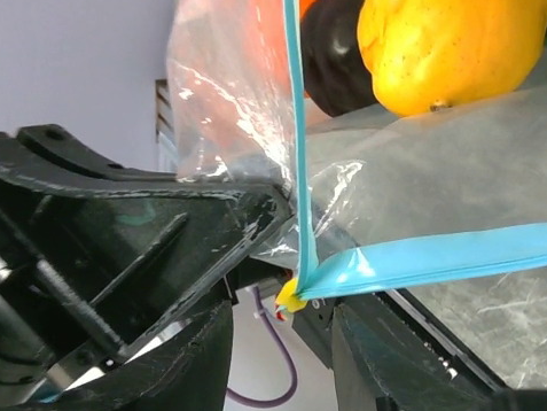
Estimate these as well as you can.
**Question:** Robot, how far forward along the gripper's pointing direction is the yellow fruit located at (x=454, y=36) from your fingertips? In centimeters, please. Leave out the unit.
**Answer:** 5.1

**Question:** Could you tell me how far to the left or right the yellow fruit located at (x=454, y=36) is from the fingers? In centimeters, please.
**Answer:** right by 5.1

